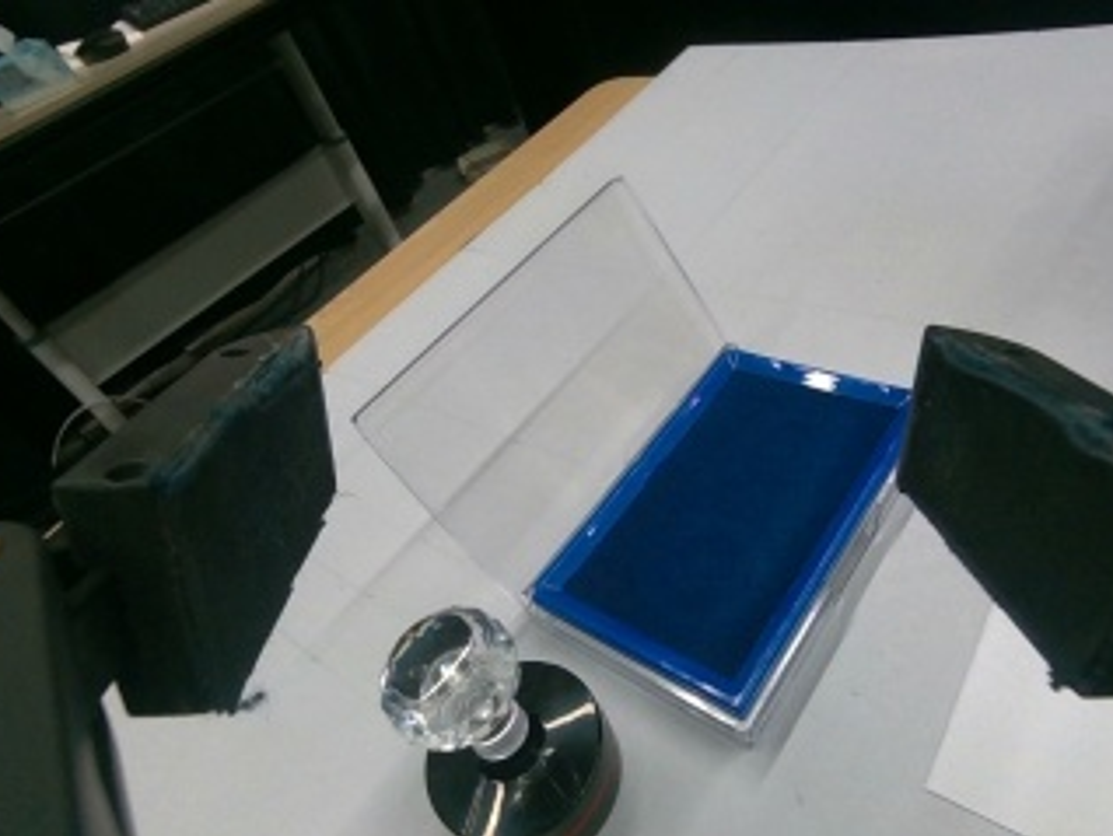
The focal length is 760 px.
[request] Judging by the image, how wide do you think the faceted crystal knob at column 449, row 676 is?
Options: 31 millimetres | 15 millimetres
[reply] 31 millimetres
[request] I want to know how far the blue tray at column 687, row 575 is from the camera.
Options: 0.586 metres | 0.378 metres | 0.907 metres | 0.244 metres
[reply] 0.244 metres
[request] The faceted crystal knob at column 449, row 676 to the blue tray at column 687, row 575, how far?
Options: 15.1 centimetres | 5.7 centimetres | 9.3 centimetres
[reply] 9.3 centimetres
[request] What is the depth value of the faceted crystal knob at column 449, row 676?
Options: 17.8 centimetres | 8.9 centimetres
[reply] 17.8 centimetres
